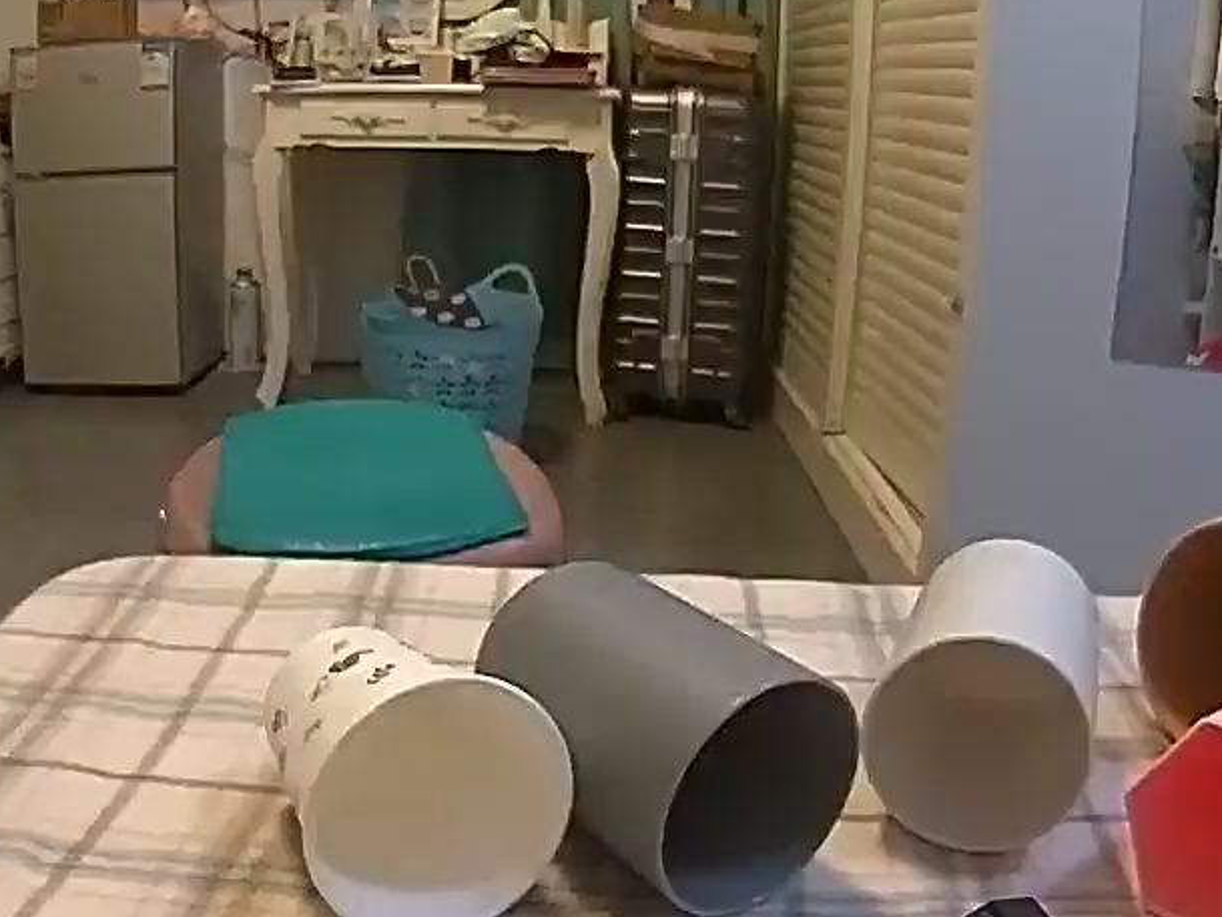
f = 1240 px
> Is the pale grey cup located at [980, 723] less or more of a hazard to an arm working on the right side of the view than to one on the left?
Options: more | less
more
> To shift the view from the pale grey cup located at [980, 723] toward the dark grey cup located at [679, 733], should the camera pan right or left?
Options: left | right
left
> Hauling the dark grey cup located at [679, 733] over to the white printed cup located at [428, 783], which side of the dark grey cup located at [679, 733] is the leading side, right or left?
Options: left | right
left
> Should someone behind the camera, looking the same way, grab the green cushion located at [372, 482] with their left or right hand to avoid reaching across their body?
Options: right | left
left
